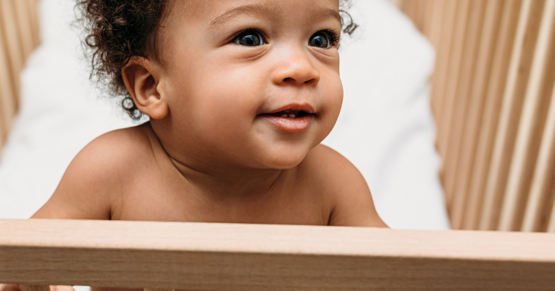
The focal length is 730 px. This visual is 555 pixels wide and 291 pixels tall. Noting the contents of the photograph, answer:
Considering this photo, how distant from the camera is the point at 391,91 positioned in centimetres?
141

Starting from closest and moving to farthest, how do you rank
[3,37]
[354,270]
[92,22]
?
[354,270], [92,22], [3,37]

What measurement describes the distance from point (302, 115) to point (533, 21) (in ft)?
1.68

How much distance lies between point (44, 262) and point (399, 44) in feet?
3.80

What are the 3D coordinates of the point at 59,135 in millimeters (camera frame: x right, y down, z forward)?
(-399, -19, 1312)

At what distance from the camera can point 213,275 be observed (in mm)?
422

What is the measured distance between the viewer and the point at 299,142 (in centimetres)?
60

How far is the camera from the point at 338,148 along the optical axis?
1.31m

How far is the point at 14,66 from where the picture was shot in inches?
56.7

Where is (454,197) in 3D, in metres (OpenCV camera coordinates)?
(0.30, 0.09, 1.27)

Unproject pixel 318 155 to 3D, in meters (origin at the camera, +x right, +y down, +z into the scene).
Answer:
(0.04, 0.01, 0.78)

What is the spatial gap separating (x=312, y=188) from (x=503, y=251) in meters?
0.35

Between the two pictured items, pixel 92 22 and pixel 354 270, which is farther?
pixel 92 22

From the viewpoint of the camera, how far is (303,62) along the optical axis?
0.59 m

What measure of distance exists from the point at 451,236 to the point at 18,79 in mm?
1220

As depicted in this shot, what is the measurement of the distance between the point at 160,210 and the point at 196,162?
0.20ft

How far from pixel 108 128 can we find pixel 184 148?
0.62 metres

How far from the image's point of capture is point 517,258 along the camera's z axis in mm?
421

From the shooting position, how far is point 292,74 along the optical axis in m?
0.58

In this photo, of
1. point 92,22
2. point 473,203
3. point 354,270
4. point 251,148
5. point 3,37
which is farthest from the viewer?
point 3,37

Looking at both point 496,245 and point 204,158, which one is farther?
point 204,158

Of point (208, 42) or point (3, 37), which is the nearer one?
point (208, 42)

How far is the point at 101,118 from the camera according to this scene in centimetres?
134
